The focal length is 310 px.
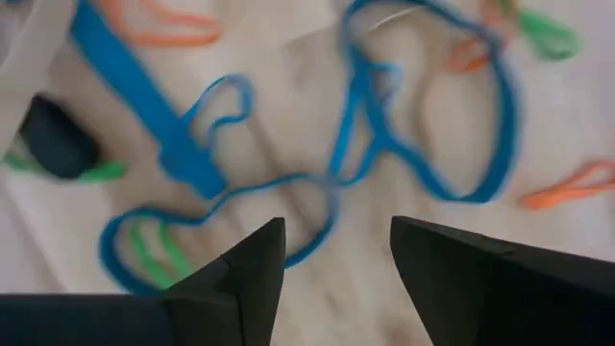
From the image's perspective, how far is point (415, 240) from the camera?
8.8 cm

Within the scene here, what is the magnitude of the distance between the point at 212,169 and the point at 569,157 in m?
0.23

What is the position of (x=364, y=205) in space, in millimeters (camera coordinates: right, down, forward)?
(35, 19, 201)

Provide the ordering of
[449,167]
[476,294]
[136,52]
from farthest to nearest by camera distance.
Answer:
[449,167] > [136,52] > [476,294]

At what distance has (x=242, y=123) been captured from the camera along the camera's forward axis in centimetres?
19.0

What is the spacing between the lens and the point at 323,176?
0.651 ft

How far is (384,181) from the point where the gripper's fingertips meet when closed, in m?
0.10

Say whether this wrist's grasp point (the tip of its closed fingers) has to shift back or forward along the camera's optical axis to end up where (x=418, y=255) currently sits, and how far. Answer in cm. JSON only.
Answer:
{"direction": "back", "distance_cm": 2.3}

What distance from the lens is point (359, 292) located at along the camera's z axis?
210 millimetres

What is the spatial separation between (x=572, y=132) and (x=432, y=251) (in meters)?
0.19

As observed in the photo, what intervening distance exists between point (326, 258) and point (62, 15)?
0.658 ft

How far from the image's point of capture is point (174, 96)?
0.18 metres

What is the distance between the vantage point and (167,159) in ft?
0.59

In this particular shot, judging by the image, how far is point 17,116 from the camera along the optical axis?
15.9cm

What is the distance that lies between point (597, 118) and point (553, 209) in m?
0.07

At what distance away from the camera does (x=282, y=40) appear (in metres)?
0.19

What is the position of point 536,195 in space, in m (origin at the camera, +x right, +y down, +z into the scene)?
(0.152, 0.014, 0.207)

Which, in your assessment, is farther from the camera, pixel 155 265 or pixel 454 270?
pixel 155 265

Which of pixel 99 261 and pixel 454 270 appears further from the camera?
pixel 99 261

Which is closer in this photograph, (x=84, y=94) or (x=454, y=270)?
(x=454, y=270)

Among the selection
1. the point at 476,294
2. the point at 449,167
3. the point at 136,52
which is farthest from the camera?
the point at 449,167

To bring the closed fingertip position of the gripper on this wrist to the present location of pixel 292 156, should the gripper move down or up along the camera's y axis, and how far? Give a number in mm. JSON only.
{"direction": "up", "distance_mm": 30}

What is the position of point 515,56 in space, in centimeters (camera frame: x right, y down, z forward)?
(13.0, -7.5, 19.4)

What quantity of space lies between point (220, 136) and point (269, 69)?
5.1 centimetres

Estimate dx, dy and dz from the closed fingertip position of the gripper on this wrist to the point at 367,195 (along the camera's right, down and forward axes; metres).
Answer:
(0.027, -0.005, 0.091)

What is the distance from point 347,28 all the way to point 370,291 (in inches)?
6.70

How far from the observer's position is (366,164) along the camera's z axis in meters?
0.20
